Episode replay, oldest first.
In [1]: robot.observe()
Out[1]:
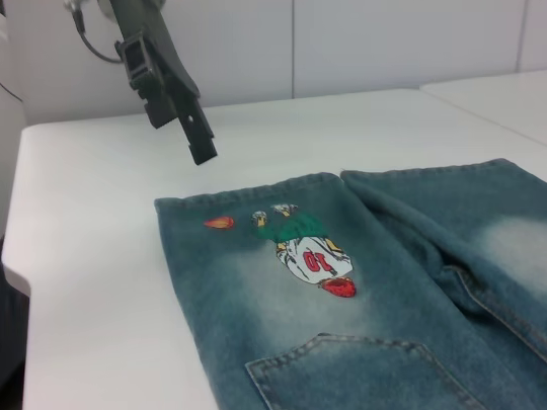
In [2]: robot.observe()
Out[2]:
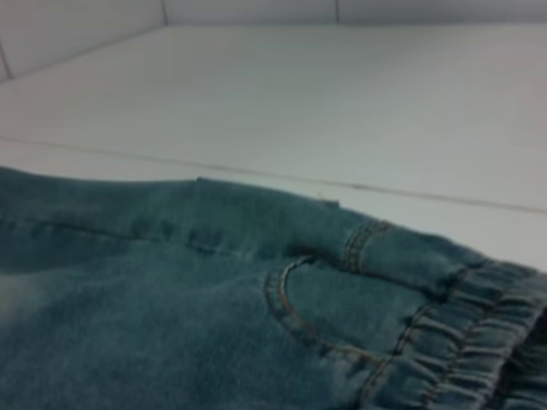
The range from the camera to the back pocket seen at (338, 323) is 12 inches.
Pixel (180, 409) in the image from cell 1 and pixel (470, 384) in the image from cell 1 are 7 inches apart.
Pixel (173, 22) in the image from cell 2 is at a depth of 50 inches.
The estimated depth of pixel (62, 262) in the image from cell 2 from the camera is 17 inches.
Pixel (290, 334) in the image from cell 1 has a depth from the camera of 16 inches.
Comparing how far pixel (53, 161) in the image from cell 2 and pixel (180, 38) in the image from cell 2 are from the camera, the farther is pixel (180, 38) in the image from cell 2.
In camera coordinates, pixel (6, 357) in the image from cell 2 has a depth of 13 inches.
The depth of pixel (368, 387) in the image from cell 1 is 14 inches.
